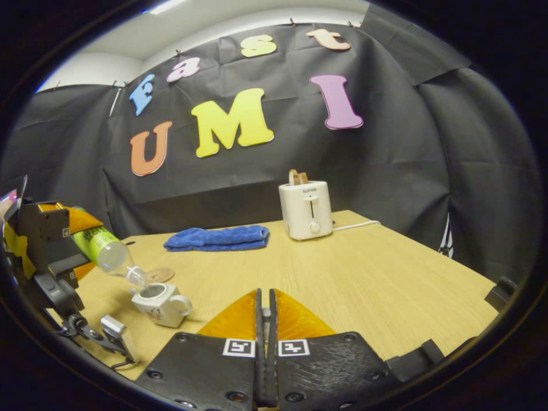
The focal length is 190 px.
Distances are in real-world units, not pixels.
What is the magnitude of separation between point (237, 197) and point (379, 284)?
25.05 inches

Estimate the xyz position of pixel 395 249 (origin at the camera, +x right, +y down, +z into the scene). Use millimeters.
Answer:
(257, 102, 311)

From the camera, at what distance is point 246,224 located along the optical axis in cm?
75.7

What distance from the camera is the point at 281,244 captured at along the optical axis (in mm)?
482

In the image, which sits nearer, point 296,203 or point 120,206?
point 296,203

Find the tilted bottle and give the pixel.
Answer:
(106, 251)

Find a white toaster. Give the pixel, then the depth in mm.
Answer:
[306, 210], 467 mm

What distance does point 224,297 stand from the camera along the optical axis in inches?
9.85

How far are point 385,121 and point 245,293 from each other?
0.789 metres

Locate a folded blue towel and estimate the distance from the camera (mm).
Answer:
(216,237), 499 mm

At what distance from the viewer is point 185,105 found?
2.444 ft

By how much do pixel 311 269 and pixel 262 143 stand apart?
1.928 feet

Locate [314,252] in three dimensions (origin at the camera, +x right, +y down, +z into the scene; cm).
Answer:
(9.2, 12.0, 39.1)

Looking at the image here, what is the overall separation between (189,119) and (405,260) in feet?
3.365

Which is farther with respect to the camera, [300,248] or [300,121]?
[300,121]

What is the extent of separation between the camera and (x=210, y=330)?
0.246 feet

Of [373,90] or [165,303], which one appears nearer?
[165,303]

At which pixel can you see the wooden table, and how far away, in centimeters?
(368,274), 25.0 centimeters

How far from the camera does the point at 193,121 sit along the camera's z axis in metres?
0.747

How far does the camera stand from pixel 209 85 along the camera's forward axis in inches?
28.04

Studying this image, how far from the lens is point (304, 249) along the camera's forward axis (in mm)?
418
